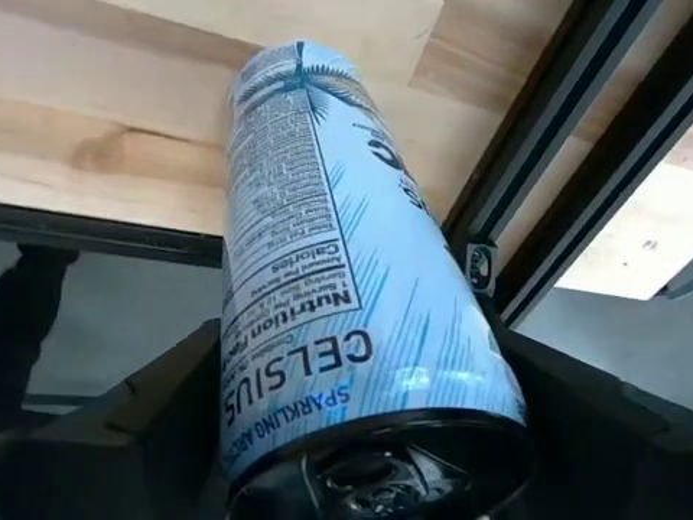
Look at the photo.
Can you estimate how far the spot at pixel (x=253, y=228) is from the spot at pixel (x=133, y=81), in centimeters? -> 11.6 centimeters
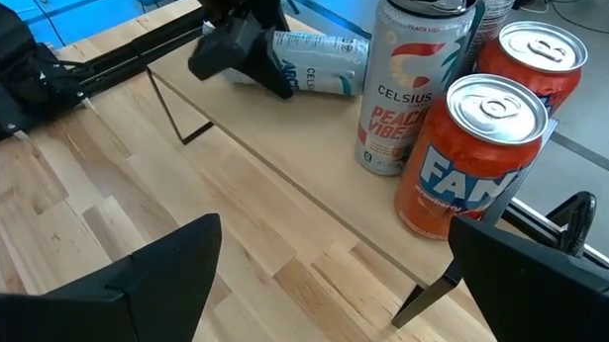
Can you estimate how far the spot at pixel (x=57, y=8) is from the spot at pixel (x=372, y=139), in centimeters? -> 295.5 centimeters
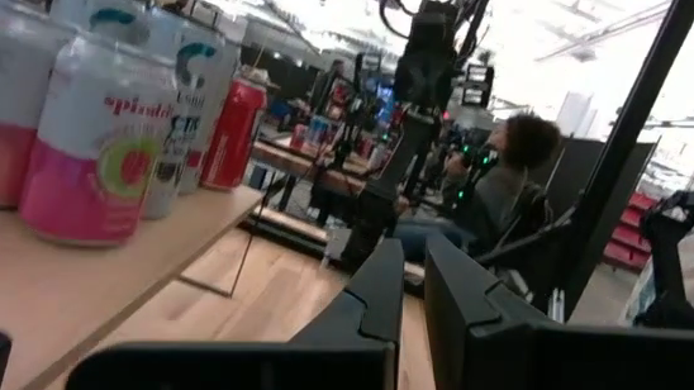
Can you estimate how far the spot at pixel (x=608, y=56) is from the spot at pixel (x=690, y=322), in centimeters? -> 488.9 centimeters
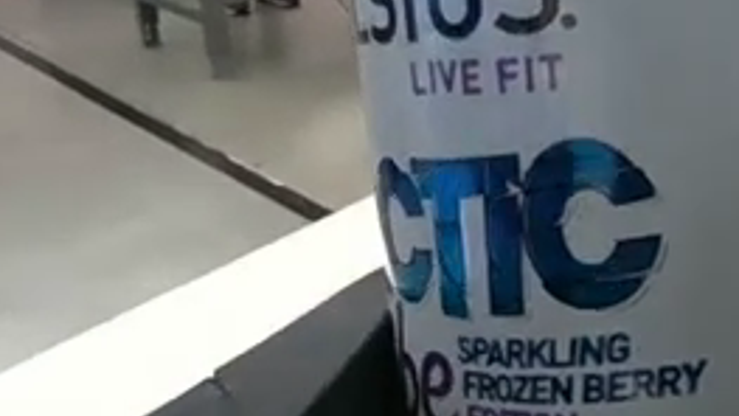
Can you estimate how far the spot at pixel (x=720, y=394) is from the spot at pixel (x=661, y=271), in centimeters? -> 1.1 centimeters
